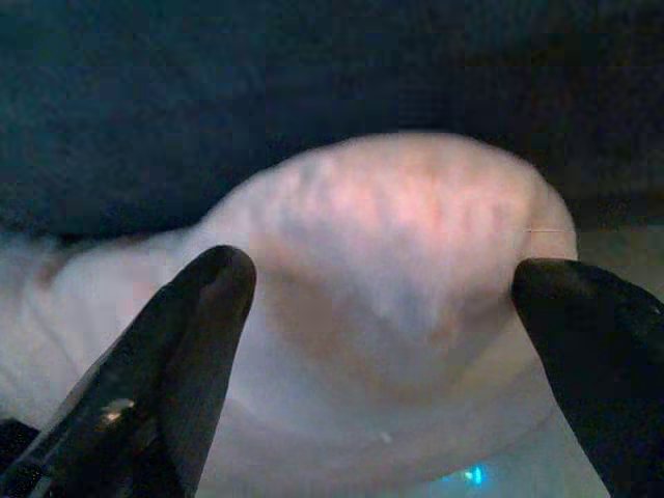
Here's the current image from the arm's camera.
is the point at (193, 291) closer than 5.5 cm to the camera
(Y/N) N
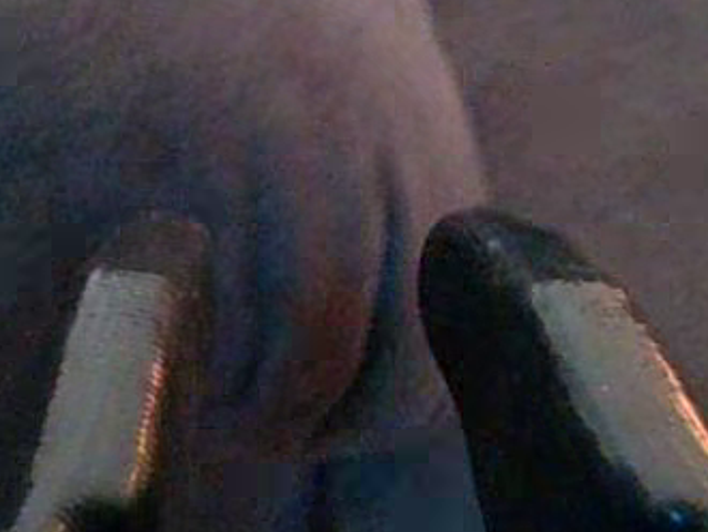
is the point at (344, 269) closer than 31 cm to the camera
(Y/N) Y
